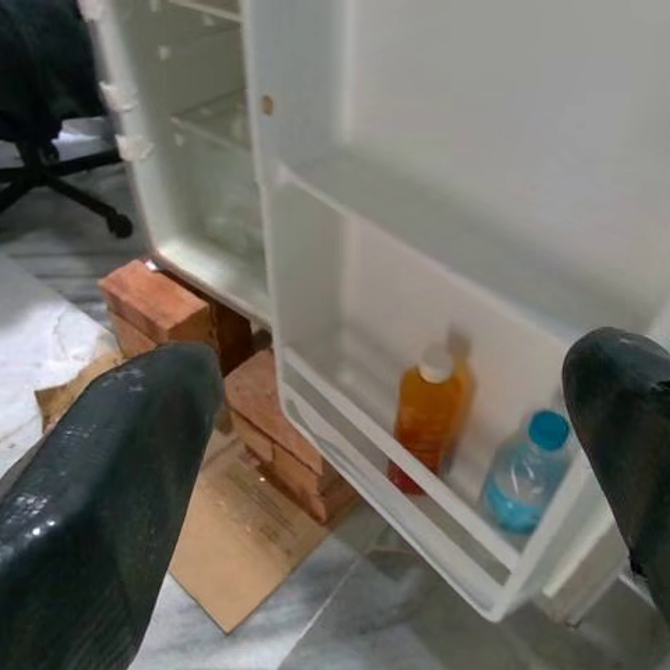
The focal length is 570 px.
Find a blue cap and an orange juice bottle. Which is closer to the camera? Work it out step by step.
Blue cap: at (547, 432), depth ~ 42.3 cm
Orange juice bottle: at (430, 404), depth ~ 51.2 cm
Comparison: 42.3 < 51.2
Answer: blue cap
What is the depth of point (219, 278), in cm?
93.2
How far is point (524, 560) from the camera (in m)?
0.45
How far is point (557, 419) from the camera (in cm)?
42.6
